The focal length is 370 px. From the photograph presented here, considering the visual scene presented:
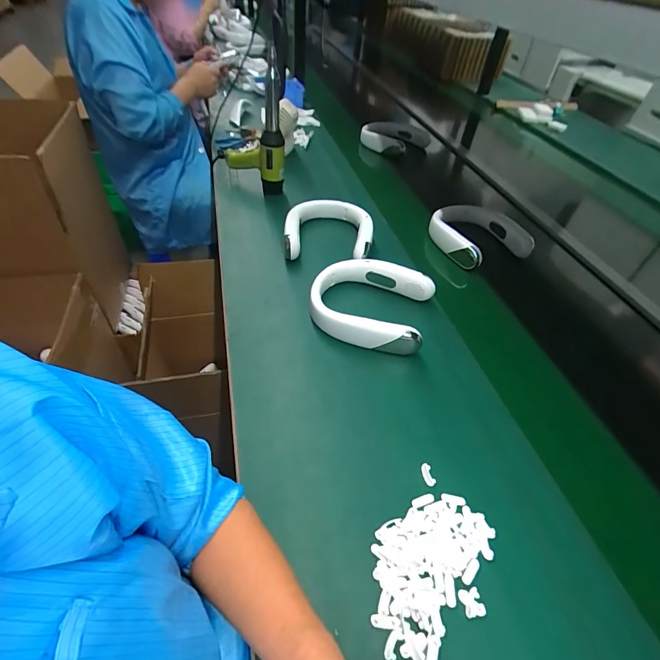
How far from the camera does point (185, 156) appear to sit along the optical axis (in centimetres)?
99.2

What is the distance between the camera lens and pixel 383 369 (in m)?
0.578

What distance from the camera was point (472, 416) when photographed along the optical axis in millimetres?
525

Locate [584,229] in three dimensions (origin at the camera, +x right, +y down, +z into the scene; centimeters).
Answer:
(96.9, -38.2, 140.1)

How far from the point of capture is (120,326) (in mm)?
1087

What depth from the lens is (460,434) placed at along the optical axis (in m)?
0.505

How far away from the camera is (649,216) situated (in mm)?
1245

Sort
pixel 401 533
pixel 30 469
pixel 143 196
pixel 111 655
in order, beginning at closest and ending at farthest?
pixel 30 469 → pixel 111 655 → pixel 401 533 → pixel 143 196

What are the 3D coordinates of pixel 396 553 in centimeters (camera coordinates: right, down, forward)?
(7.2, 24.4, 40.2)

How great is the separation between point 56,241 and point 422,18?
1.275 m

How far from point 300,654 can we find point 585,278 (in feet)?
5.687

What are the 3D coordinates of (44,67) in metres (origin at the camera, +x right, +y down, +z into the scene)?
(-1.025, -0.944, 1.322)

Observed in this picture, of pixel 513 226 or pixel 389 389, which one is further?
pixel 513 226

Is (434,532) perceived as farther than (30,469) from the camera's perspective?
Yes

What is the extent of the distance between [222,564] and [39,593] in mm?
174

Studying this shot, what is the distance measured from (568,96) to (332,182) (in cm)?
99.7

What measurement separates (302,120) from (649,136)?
107.6 cm

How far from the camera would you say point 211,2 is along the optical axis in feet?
2.751

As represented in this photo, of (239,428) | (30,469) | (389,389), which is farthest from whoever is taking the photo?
(389,389)

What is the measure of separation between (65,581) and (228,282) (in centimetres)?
57.8

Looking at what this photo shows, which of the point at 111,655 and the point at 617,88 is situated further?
the point at 617,88

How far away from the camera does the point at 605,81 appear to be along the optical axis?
1328 millimetres

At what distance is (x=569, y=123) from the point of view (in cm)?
119.3
